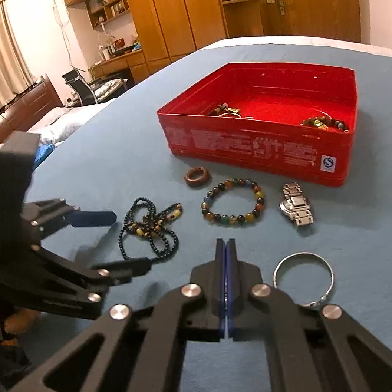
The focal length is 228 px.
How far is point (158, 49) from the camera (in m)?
2.16
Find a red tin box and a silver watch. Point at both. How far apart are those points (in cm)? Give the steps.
Red tin box: pixel (261, 148), depth ≈ 24.1 cm
Silver watch: pixel (297, 209), depth ≈ 20.3 cm
Offset in the image plane ≈ 6.9 cm
Depth offset = 24.1 - 20.3 = 3.8 cm
Distance = √(offset in the image plane² + depth offset²) = √(6.9² + 3.8²) = 7.9 cm
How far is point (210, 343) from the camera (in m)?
0.14
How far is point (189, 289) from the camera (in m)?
0.08
